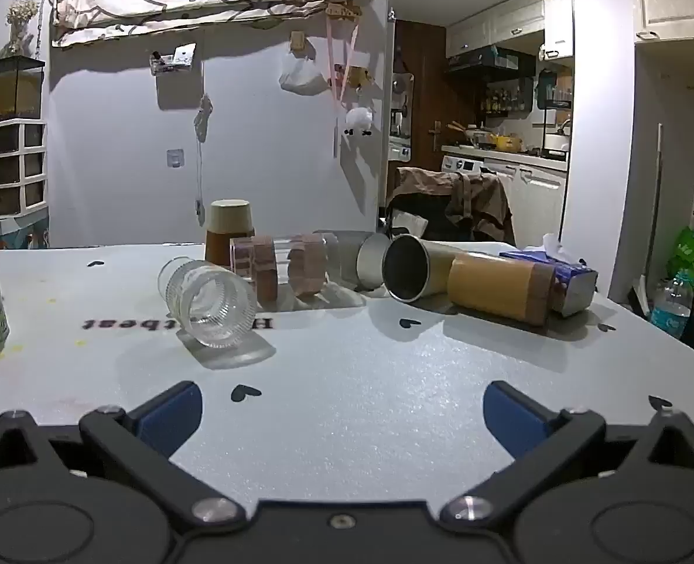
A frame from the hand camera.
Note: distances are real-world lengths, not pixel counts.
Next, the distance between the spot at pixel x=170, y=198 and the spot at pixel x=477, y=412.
48.2 inches

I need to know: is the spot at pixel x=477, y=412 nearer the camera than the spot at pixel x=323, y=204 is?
Yes

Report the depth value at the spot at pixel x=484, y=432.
11.6 inches

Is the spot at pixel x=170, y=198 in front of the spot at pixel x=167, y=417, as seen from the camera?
No

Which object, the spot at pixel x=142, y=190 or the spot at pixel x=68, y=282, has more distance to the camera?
The spot at pixel x=142, y=190

